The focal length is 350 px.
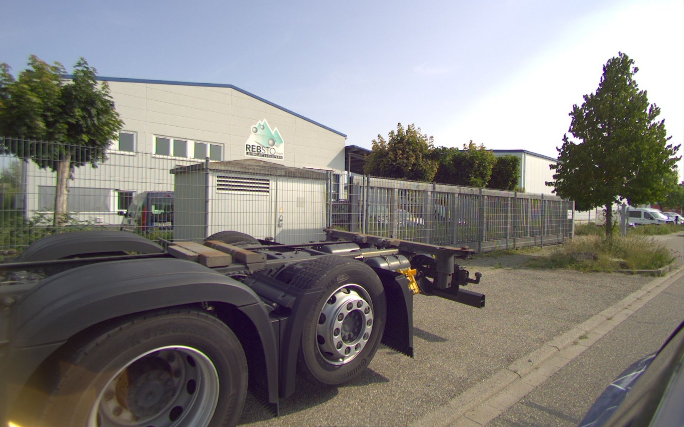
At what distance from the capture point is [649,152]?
950 cm

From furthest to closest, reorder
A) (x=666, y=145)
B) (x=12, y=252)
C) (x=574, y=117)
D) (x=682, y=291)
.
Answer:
(x=574, y=117) > (x=666, y=145) > (x=682, y=291) > (x=12, y=252)

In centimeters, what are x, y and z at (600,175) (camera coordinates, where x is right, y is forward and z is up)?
(792, 1066, 98)

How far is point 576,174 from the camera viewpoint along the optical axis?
10.7 metres

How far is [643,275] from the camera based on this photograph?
28.2 feet

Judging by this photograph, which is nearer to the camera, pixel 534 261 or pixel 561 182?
pixel 534 261

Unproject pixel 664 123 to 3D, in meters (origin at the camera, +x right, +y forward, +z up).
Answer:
(8.73, 9.42, 2.21)

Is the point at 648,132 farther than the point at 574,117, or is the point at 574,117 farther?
the point at 574,117

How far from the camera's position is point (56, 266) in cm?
270

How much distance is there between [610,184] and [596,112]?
6.97 feet

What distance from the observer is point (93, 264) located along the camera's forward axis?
2898 mm

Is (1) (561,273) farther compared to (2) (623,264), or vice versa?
(2) (623,264)

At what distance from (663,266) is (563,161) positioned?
4071mm

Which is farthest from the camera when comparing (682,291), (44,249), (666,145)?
(666,145)

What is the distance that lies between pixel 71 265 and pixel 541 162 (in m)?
43.3

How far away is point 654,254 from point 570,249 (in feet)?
6.29

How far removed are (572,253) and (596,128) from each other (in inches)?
159

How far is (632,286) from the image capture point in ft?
23.9

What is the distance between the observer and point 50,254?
2773 mm

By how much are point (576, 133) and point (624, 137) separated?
121 centimetres

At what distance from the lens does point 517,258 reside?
1041cm

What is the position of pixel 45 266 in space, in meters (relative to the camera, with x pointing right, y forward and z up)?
(-2.18, 2.64, -0.41)

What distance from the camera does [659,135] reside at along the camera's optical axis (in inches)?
384
